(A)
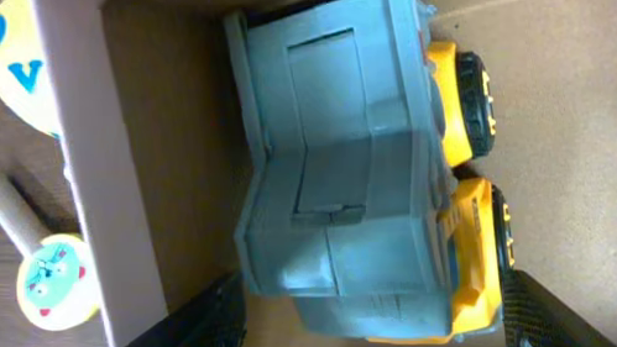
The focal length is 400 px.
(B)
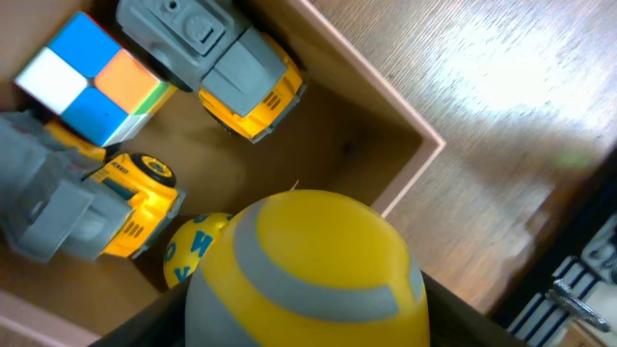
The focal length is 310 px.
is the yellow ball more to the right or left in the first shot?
Left.

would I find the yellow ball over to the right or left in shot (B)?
Left.

